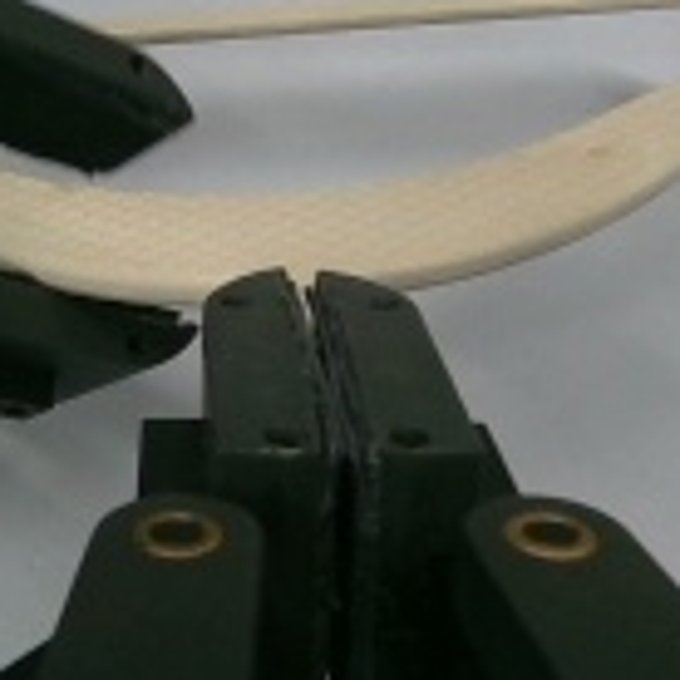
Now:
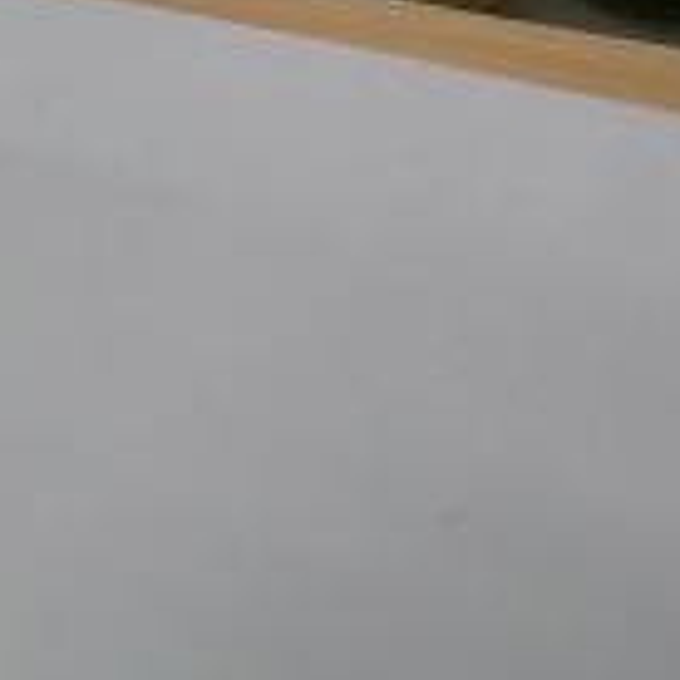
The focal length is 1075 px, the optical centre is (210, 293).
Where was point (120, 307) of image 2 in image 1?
[396, 65]
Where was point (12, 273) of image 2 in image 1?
out of view
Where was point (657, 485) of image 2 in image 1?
out of view
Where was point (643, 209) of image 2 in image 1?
out of view
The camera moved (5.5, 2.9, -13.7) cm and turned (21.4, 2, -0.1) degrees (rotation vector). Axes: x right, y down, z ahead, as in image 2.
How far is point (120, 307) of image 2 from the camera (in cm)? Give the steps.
Same point in image 1: (396, 65)
Lens distortion: small
Without the rotation = (396, 65) rotated by (-21.4, -2, 0.1) degrees = (356, 472)
Parallax in x = 356 - 120 = 236 px
Pixels from centre = 356 - 210 = 146 px
Depth = (focal length * move right - pixels from centre * move ahead) / parallax = (1075 * 5.5 - 146 * (-13.7)) / 236 = (5912.5 - (-2000.2)) / 236 = 7912.7 / 236 = 33.5 cm
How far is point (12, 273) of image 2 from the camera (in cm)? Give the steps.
Same point in image 1: out of view, so can't triangulate
Depth by eye: about 35.6 cm
